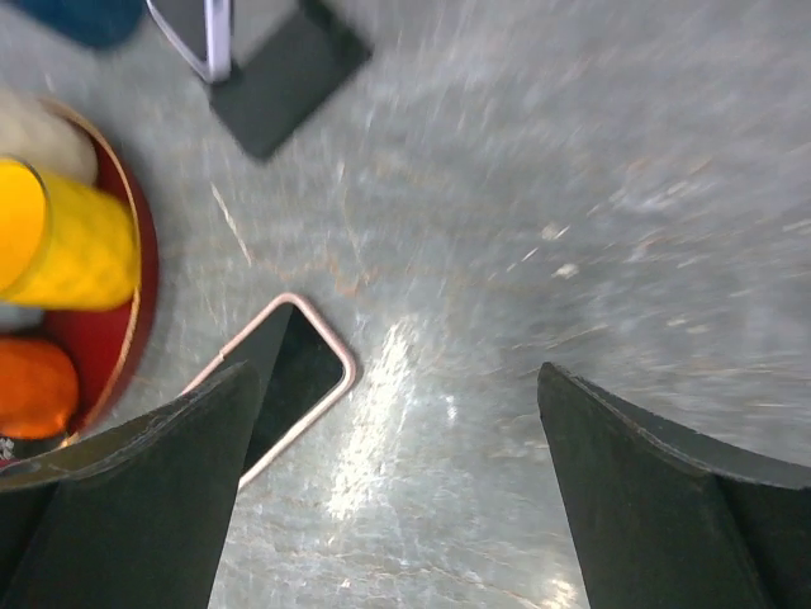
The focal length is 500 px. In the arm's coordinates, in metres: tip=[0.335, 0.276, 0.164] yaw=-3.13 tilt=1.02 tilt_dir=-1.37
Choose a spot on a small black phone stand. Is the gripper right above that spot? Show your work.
Small black phone stand: pixel (313, 53)
Where the gripper would land: (473, 372)
Gap right in the picture ≈ -0.103 m
Gap up in the picture ≈ 0.217 m
Picture right, in the arm's axes = (cos(yaw), sin(yaw)) = (cos(-3.13), sin(-3.13)) = (-1.000, -0.012)
Picture up, in the arm's axes = (-sin(yaw), cos(yaw)) = (0.012, -1.000)
Move = gap right × picture right + gap up × picture up = -0.103 × (-1.000, -0.012) + 0.217 × (0.012, -1.000) = (0.106, -0.216) m
Goal = tip + move = (0.335, 0.276) + (0.106, -0.216) = (0.441, 0.060) m
Distance to move = √(0.106² + (-0.216)²) = 0.241 m
Lined up (within 0.02 m)? 0.241 ≥ 0.02, so no
